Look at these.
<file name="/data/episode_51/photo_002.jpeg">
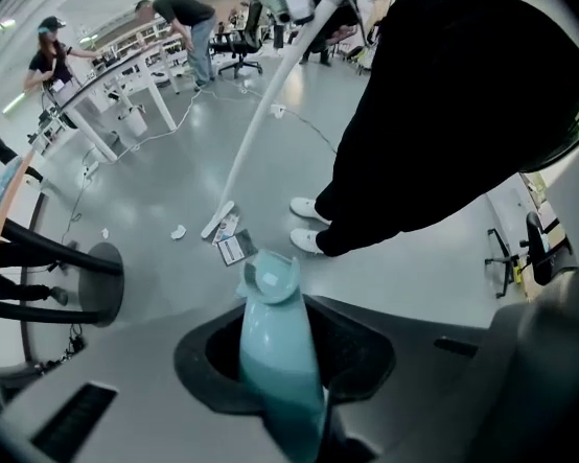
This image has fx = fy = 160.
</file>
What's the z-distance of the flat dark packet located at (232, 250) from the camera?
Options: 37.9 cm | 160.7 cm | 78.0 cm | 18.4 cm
78.0 cm
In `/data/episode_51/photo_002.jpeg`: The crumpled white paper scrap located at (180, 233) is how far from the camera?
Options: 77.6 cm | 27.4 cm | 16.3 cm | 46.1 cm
77.6 cm
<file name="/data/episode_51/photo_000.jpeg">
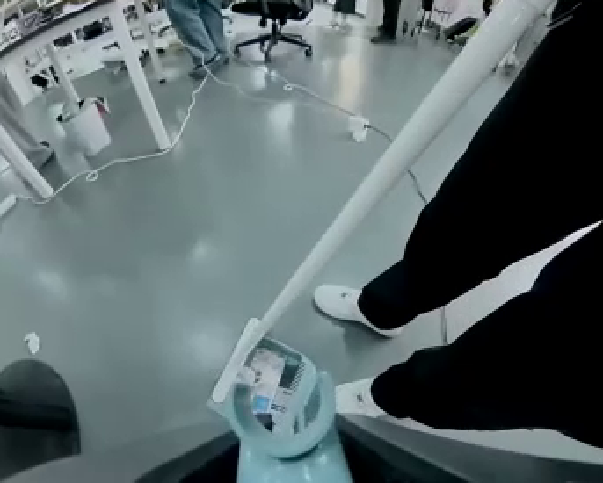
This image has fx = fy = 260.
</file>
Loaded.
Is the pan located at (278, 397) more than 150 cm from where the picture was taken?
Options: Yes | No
No
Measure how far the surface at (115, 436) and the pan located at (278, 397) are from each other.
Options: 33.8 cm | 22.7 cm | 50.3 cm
50.3 cm
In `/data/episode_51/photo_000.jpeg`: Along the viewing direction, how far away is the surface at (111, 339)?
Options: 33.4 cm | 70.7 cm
70.7 cm
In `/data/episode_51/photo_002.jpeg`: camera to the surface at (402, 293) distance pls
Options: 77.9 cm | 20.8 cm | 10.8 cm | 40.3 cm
77.9 cm
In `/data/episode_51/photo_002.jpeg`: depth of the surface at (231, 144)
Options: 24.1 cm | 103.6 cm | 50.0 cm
103.6 cm
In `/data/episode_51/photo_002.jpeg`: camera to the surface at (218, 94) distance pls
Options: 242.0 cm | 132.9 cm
132.9 cm
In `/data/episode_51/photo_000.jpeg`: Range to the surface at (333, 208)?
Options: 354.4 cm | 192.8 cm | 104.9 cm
104.9 cm
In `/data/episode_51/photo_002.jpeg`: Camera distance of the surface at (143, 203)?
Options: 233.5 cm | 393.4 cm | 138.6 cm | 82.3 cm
82.3 cm
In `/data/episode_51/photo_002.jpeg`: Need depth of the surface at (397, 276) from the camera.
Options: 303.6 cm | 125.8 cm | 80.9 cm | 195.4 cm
80.9 cm
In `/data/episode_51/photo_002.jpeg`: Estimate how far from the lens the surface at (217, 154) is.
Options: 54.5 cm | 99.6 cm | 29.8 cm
99.6 cm
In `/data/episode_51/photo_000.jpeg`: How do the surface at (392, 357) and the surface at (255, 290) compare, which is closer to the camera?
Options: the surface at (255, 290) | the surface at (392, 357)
the surface at (392, 357)
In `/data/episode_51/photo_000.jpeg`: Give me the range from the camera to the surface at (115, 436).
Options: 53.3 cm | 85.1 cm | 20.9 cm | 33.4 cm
53.3 cm
